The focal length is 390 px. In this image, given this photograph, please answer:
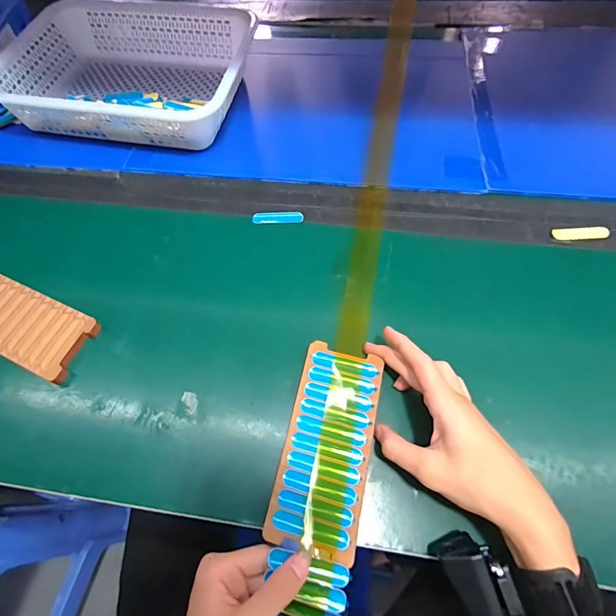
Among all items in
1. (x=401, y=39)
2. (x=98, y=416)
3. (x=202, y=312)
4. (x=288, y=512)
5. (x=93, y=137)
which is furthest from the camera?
(x=93, y=137)

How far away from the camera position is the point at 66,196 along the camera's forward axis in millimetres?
510

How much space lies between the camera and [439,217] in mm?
487

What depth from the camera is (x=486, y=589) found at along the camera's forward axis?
0.305m

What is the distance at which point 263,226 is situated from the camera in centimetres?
48.1

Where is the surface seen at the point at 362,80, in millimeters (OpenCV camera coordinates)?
(82, -357, 602)

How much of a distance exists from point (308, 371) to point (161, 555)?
1.045 feet

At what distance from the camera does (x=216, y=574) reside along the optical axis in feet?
0.988

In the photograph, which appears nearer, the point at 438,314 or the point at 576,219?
the point at 438,314

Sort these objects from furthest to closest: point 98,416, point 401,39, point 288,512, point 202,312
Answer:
point 401,39 > point 202,312 > point 98,416 > point 288,512

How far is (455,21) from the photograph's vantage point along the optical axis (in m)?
0.700

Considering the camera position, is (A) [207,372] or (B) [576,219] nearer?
(A) [207,372]

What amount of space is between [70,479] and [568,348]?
1.638 feet

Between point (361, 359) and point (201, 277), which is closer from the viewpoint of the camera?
point (361, 359)

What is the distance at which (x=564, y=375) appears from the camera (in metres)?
0.413

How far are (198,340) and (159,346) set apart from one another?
0.042 m

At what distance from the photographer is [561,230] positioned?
480mm

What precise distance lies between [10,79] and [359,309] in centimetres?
60.9

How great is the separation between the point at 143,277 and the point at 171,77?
0.393m

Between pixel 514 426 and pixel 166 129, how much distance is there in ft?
1.710

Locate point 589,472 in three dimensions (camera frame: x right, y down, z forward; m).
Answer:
(0.239, 0.140, 0.372)

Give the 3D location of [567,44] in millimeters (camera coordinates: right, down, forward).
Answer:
(419, -431, 657)

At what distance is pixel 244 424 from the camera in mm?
378
